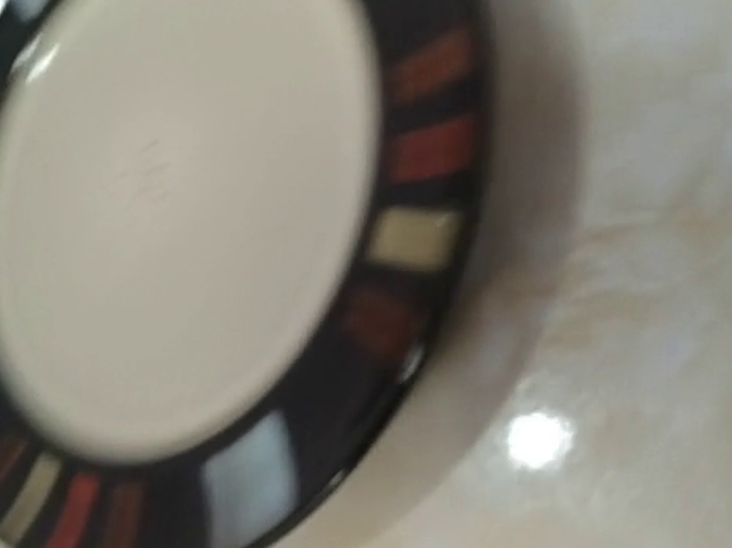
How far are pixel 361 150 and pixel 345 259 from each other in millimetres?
25

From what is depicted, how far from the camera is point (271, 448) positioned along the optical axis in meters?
0.17

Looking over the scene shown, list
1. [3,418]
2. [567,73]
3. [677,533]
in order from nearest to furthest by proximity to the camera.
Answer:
[677,533], [567,73], [3,418]

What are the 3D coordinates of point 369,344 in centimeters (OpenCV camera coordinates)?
(0.1, 1.4, 15.9)

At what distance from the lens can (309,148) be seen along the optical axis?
0.622ft

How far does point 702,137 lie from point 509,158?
0.04 meters

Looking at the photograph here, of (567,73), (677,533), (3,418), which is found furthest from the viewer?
(3,418)

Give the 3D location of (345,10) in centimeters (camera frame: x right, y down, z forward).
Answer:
(-0.5, -6.3, 18.6)

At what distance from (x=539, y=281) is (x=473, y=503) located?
0.05 metres

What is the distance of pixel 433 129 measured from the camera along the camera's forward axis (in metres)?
0.16

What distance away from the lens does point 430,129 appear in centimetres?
15.9

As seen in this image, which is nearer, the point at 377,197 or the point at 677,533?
the point at 677,533

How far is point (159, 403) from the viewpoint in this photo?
20.1 centimetres

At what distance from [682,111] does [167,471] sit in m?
0.14

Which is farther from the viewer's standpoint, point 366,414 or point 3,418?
point 3,418

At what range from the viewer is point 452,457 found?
0.555 ft

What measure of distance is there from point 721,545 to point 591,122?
0.291 feet

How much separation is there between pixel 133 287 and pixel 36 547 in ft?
0.25

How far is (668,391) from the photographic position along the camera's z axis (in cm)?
14.8

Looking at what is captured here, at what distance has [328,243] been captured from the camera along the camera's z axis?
180 millimetres

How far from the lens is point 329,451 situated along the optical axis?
6.13 inches

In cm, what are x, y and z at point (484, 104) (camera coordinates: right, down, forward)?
(2.2, -3.2, 14.8)

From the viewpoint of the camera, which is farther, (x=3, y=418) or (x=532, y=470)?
(x=3, y=418)
